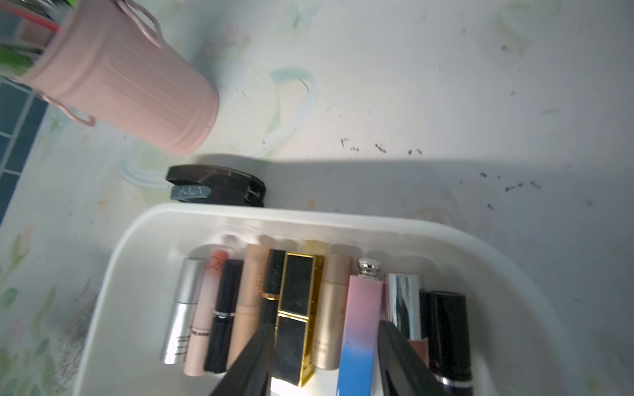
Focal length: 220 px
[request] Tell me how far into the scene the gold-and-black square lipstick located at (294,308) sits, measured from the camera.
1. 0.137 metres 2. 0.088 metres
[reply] 1
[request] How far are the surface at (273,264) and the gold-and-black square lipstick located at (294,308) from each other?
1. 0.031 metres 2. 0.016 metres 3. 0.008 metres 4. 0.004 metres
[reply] 1
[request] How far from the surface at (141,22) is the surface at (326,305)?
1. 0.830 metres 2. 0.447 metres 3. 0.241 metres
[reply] 3
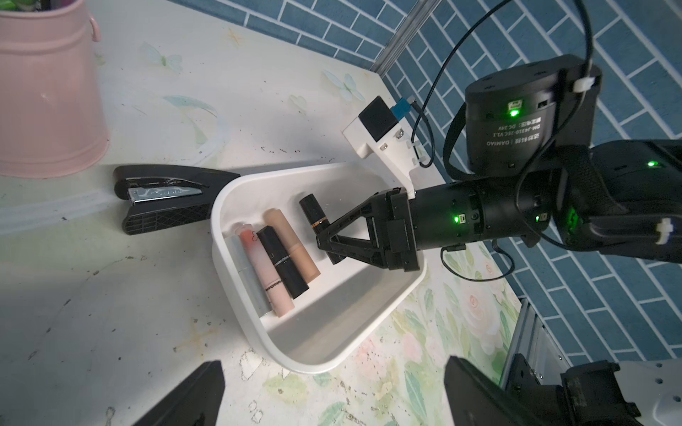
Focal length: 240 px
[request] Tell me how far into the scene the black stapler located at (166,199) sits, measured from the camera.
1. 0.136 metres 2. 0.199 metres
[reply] 2
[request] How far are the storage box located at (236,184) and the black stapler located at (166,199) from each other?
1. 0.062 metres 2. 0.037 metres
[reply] 1
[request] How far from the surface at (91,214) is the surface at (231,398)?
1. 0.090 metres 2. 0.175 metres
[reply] 2
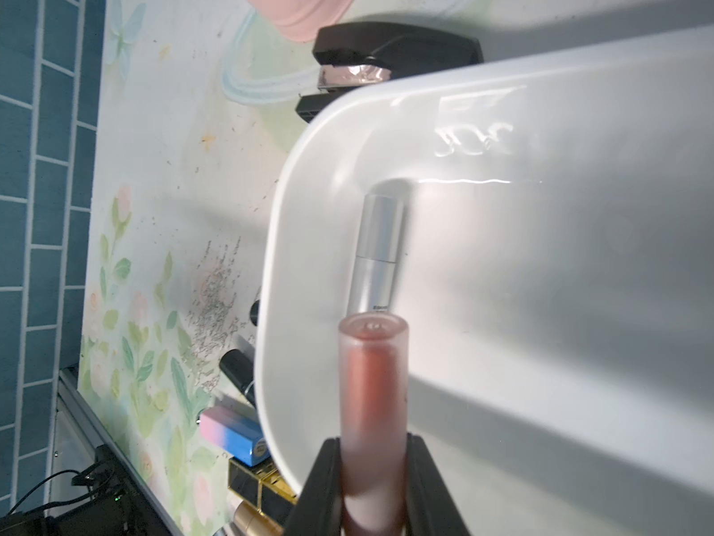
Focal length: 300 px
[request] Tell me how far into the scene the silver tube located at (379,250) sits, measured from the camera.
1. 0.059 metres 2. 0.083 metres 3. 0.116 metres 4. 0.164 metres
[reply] 4
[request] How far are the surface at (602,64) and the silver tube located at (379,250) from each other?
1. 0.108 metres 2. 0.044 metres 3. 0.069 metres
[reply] 1
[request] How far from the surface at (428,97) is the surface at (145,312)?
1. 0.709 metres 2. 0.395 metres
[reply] 2
